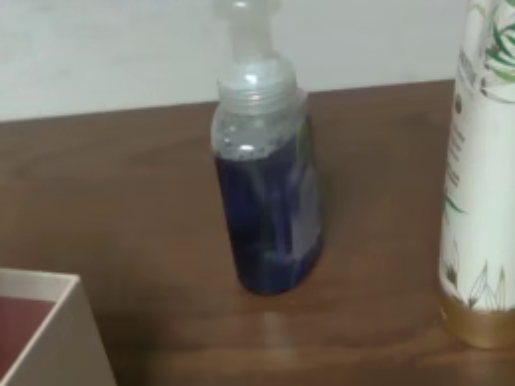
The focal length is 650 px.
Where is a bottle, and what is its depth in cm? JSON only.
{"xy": [263, 136], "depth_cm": 32.6}
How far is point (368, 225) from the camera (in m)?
0.422
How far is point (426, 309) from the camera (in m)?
0.350
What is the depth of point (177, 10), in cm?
55.6
